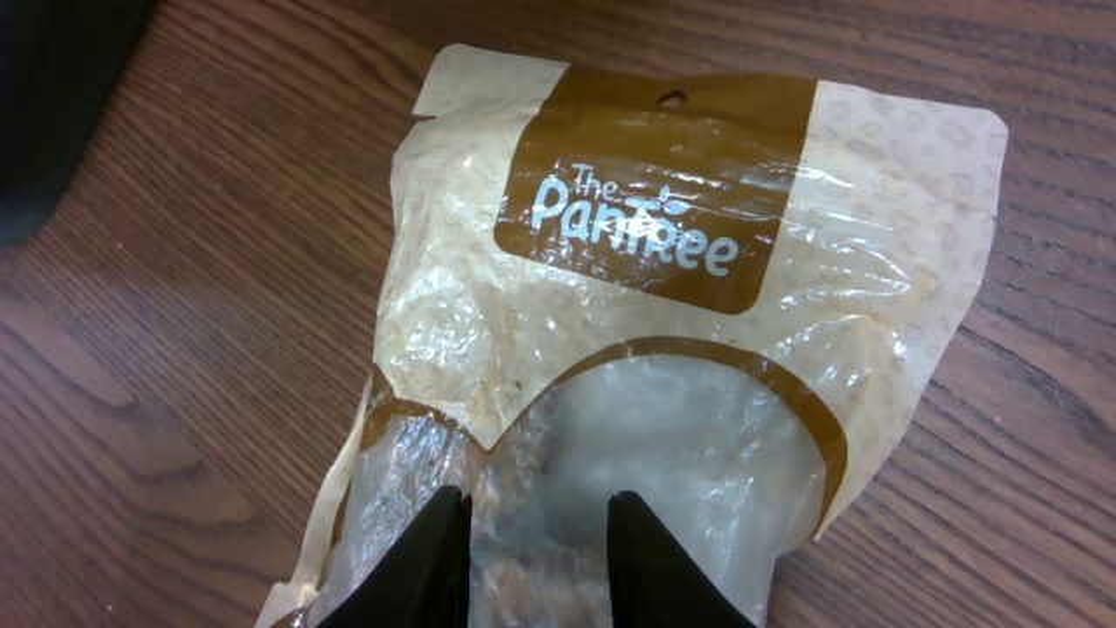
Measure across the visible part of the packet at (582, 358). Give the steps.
Real size ≈ 13.3 cm
Opposite edges: (375, 331), (916, 403)
Apparent size = √((916 − 375)² + (403 − 331)²) = 546 px
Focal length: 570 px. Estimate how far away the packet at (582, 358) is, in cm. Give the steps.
Depth = focal length × real size / apparent size = 570 × 13.3 / 546 = 13.9 cm
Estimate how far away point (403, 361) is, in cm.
14.5
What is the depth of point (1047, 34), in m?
0.134
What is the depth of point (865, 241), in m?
0.131
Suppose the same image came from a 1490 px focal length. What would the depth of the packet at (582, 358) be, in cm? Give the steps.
Depth = focal length × real size / apparent size = 1490 × 13.3 / 546 = 36.3 cm
